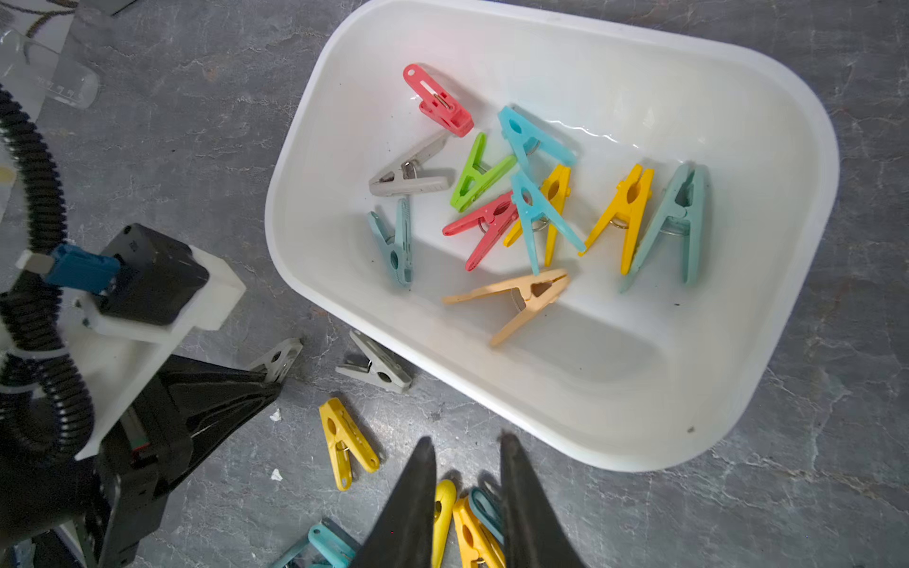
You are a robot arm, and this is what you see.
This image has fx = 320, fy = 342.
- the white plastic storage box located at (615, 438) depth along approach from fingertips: 3.2cm.
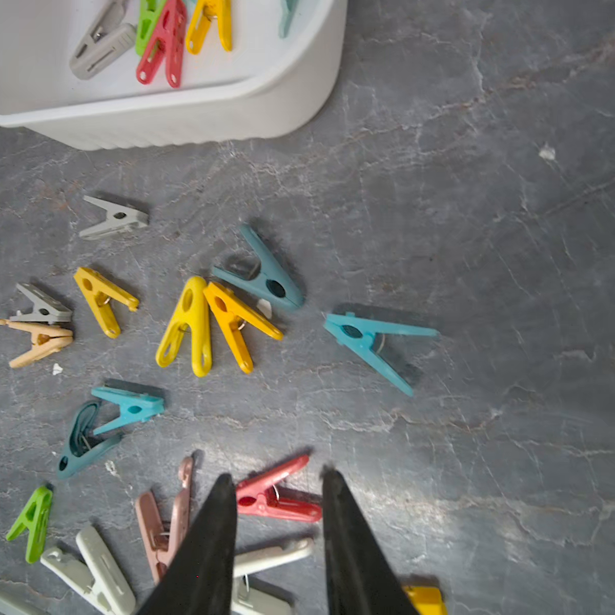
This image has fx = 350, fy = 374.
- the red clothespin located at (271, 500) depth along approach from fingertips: 6.7cm.
